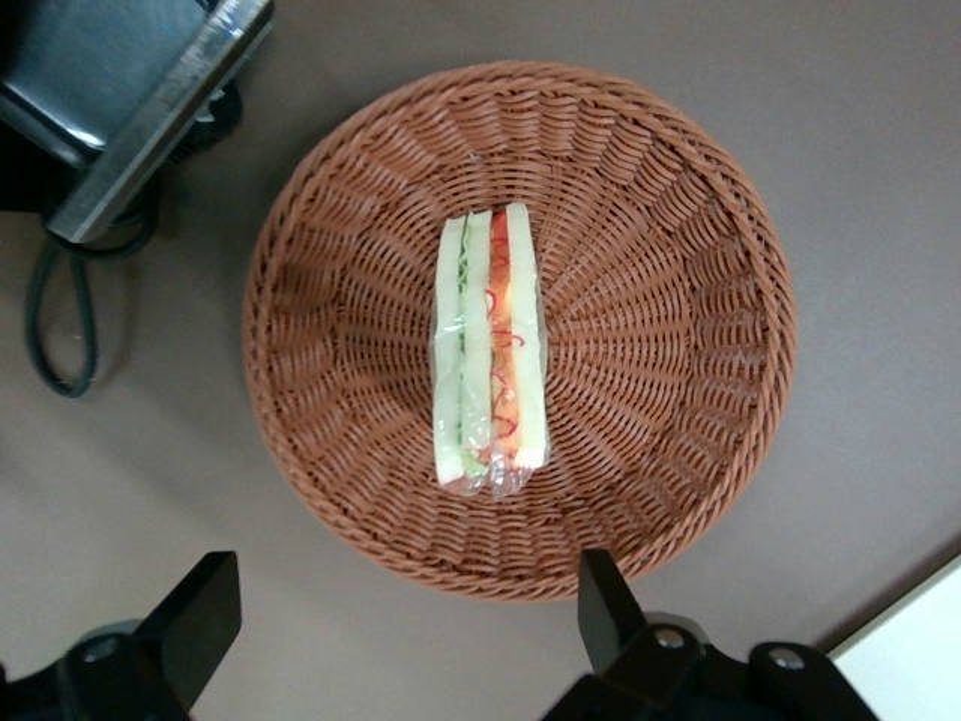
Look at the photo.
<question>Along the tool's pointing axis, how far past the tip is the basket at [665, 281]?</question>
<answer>0.182 m along the approach axis.</answer>
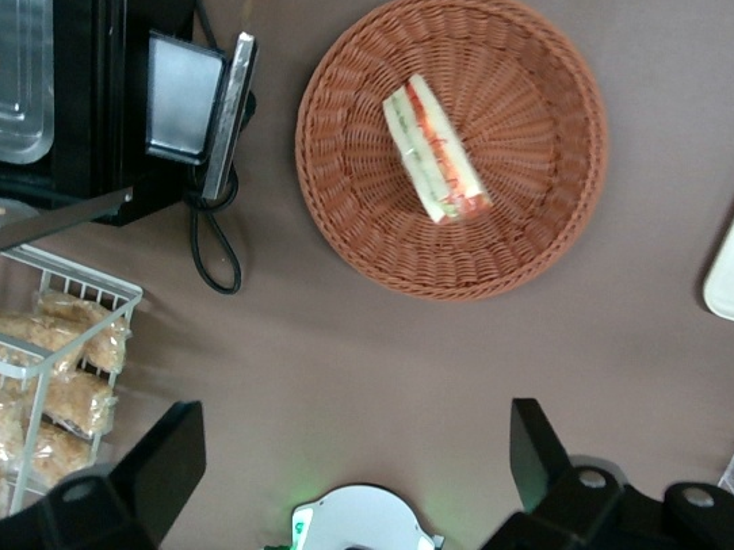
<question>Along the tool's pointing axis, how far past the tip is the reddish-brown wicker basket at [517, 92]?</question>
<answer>0.375 m along the approach axis.</answer>
